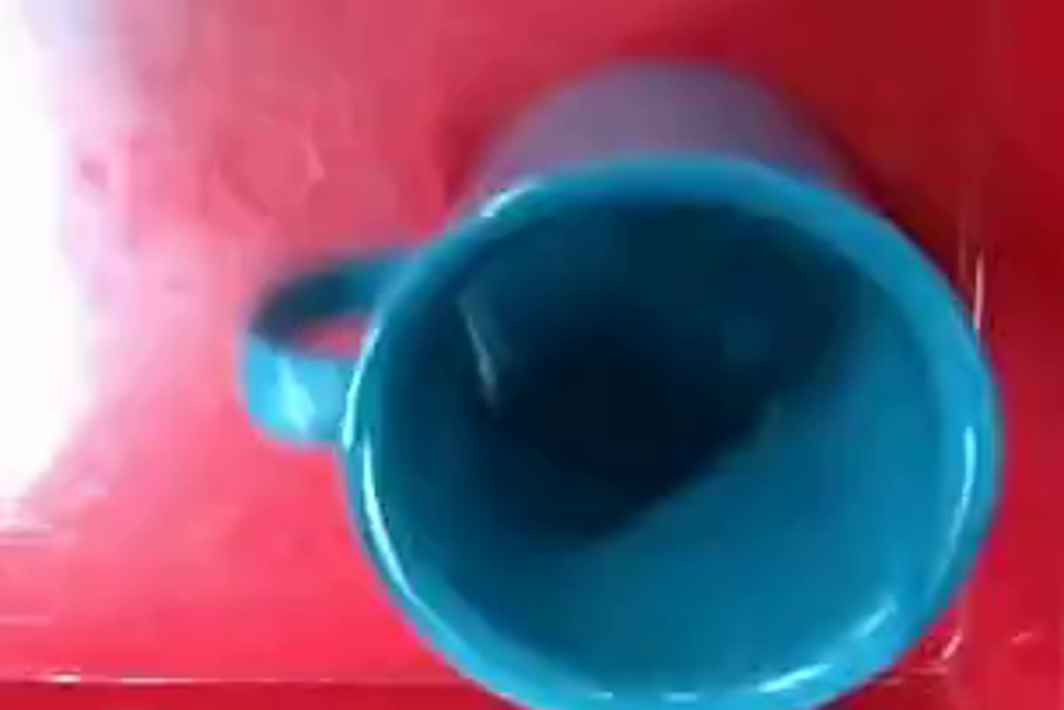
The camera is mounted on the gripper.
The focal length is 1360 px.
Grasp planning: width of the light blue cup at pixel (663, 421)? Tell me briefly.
I'd put it at 8 cm.
